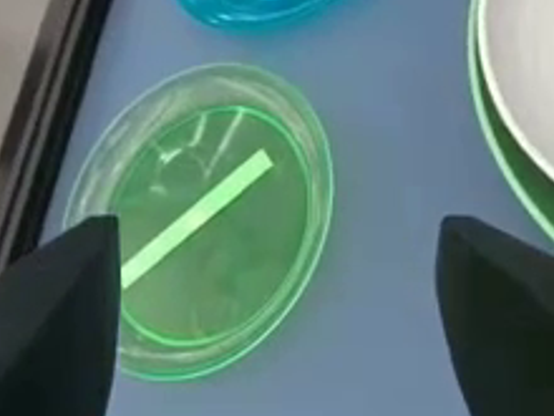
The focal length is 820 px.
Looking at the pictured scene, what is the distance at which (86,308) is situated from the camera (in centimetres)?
8.5

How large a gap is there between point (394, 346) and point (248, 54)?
174mm

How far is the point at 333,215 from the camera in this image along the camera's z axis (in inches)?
14.60

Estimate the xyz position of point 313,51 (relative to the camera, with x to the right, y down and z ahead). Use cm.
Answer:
(1.7, -7.8, 40.6)

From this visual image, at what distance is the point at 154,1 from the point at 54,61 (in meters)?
0.075

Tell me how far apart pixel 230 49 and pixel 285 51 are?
1.45 inches

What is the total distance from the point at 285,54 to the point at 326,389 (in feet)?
0.549

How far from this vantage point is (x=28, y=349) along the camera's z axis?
0.069m

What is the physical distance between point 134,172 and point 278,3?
119mm

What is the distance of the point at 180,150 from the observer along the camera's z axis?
42.8 centimetres

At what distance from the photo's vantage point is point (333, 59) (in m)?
0.398

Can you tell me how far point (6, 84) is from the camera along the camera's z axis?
78.84 inches

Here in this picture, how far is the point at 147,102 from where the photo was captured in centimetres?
44.5

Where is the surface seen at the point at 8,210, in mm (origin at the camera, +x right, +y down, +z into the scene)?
(-158, 1, 470)

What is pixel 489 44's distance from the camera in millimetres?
295

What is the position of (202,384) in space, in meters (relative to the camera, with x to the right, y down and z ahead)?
(-0.035, 0.079, 0.377)

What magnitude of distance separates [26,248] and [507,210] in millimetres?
271

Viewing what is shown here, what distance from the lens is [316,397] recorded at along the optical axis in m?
0.348
